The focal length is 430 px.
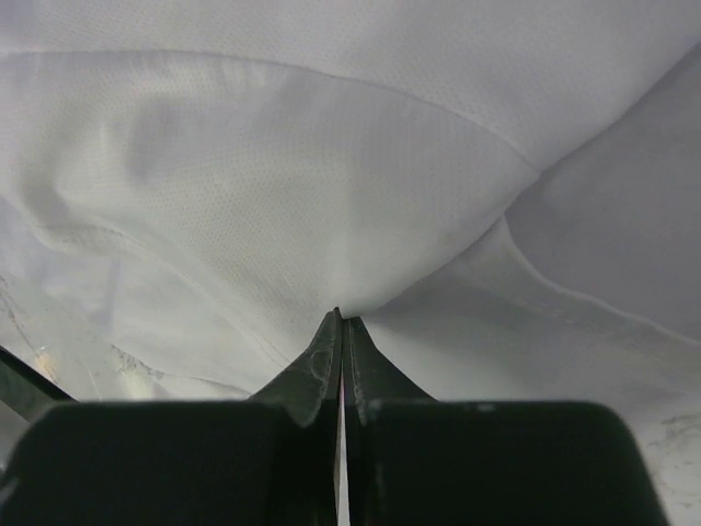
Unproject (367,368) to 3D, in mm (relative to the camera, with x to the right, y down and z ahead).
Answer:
(4, 23, 95)

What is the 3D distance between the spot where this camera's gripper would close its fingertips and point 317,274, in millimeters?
20

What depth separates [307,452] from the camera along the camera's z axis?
46 mm

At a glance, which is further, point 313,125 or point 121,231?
point 121,231

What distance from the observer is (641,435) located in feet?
0.413

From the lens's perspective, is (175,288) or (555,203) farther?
(175,288)

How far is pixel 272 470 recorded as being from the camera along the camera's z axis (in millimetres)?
35

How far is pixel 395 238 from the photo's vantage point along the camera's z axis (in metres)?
0.128

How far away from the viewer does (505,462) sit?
0.031 m

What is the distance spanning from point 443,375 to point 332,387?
2.99 inches

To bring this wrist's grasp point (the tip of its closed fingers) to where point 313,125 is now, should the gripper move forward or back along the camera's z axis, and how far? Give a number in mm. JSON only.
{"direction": "back", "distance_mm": 24}

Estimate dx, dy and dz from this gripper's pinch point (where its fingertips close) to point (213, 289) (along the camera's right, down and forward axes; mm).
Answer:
(-58, -9, 40)

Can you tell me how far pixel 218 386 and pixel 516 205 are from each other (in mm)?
193

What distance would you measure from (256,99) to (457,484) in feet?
0.418

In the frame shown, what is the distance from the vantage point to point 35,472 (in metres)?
0.031

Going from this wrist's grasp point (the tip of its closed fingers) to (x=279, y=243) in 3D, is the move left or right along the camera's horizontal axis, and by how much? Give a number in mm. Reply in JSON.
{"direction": "left", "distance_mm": 23}

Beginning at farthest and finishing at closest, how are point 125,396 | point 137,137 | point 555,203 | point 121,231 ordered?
point 125,396, point 121,231, point 137,137, point 555,203

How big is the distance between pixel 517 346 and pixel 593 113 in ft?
0.225

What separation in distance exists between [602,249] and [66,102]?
0.660 feet

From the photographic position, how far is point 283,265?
0.517 ft

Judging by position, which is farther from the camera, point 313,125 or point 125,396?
point 125,396

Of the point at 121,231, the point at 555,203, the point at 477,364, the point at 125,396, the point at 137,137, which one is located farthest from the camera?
the point at 125,396

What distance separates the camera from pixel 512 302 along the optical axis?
0.123 m

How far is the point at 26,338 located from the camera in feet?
1.248

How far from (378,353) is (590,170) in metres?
0.066

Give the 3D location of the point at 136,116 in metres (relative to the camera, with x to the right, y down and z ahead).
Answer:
(-0.080, -0.055, 0.160)

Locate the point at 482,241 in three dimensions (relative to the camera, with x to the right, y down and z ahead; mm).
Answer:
(37, -6, 118)
